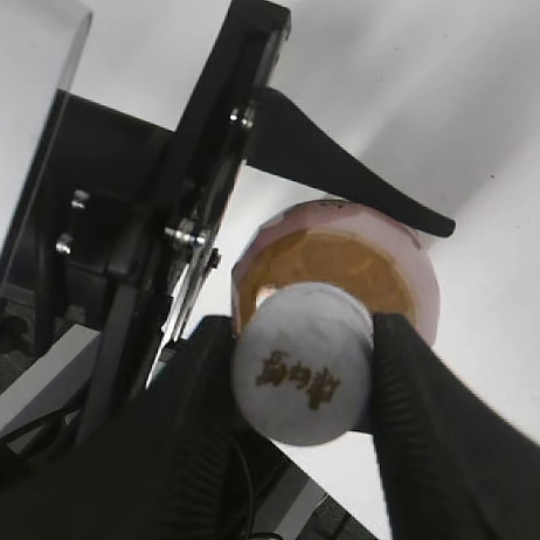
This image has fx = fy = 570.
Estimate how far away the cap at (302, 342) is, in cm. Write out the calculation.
Actual size ~ 3.2 cm
Edges: (297, 447), (306, 282)
Size in the image = sqrt((306 - 297)**2 + (447 - 282)**2) = 165 px
Distance from the camera = focal length * actual size / size in the image = 570 * 3.2 / 165 = 11.1 cm
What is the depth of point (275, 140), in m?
0.169
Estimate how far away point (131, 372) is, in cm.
18.2
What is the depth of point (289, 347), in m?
0.109
